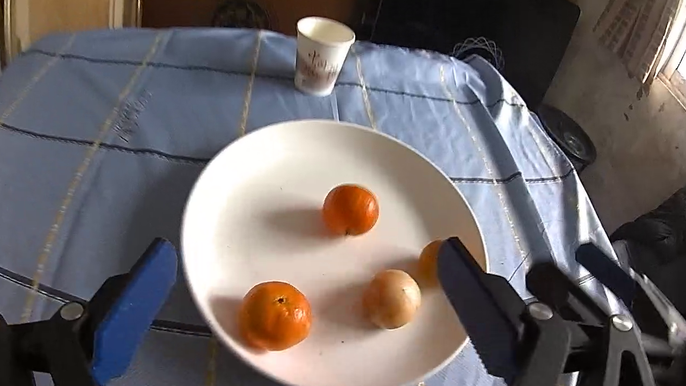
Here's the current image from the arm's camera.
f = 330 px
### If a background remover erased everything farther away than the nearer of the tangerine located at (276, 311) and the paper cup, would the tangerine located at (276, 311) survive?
yes

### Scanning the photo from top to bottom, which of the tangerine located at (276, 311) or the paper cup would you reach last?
the tangerine

